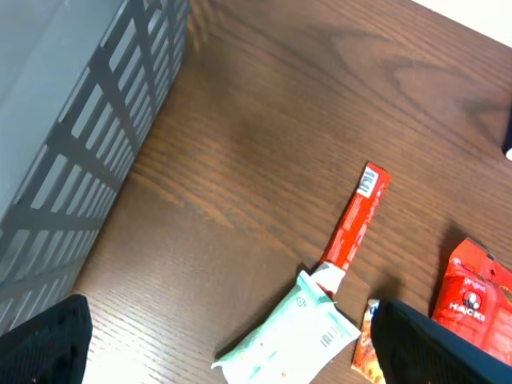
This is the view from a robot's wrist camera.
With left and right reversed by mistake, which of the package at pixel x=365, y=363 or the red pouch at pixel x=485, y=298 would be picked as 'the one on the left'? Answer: the red pouch
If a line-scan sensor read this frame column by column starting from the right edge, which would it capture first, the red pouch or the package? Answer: the red pouch
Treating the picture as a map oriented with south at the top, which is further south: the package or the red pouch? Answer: the red pouch
